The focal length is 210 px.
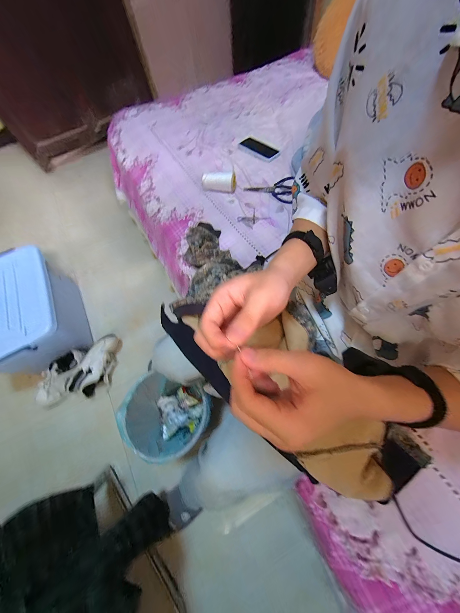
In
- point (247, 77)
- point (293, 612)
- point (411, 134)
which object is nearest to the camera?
point (411, 134)

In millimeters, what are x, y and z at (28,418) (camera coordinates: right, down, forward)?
(-873, 483, 915)

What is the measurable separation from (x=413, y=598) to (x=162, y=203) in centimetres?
106.7

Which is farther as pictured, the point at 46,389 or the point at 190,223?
the point at 46,389

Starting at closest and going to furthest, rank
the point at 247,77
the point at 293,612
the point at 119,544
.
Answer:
the point at 119,544, the point at 293,612, the point at 247,77

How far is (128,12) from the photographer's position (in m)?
1.23

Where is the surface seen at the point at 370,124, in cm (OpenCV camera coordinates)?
(13.5, -17.5, 20.3)

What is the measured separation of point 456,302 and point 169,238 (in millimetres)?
698

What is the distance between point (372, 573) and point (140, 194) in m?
1.13

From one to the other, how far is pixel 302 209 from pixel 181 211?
488mm

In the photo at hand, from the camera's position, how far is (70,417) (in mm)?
922

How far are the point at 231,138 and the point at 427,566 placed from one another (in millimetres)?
1267

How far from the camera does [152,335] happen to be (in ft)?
3.48

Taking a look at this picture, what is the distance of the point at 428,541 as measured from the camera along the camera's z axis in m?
0.34

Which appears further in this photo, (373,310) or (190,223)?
(190,223)

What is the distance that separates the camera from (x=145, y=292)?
1.09m

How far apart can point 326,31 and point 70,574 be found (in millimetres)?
1943

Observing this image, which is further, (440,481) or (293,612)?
(293,612)

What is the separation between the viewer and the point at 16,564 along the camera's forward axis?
0.36m

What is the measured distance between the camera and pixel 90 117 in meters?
1.48

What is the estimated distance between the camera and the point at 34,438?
0.86 m

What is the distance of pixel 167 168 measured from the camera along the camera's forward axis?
816 millimetres

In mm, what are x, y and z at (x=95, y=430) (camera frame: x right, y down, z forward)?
(-564, 523, 887)
